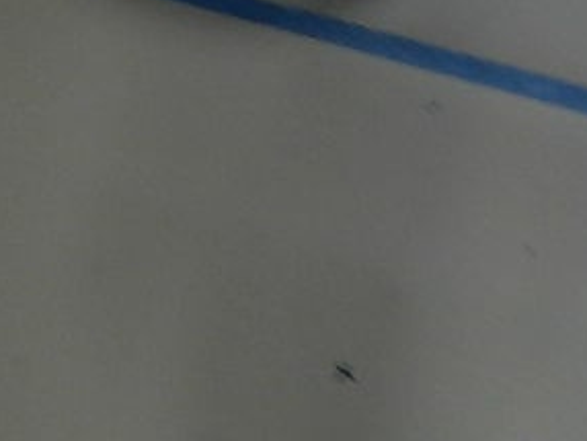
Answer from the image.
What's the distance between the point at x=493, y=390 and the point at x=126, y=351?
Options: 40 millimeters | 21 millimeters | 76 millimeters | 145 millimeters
145 millimeters
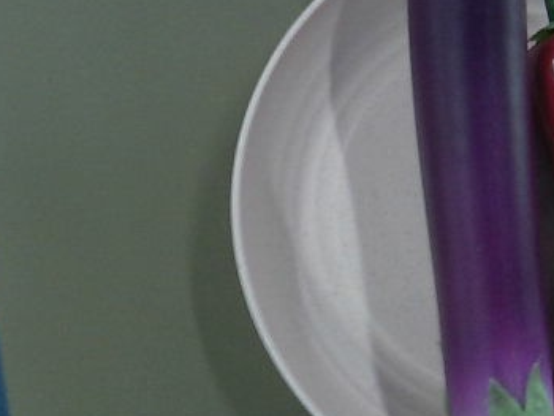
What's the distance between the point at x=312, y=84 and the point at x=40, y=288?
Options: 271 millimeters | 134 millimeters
134 millimeters
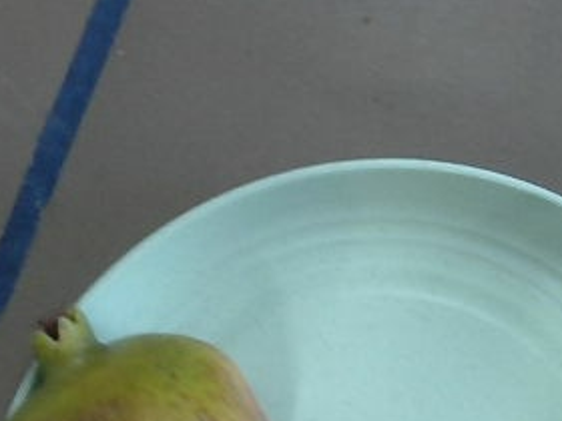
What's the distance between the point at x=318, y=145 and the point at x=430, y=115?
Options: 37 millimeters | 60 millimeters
37 millimeters
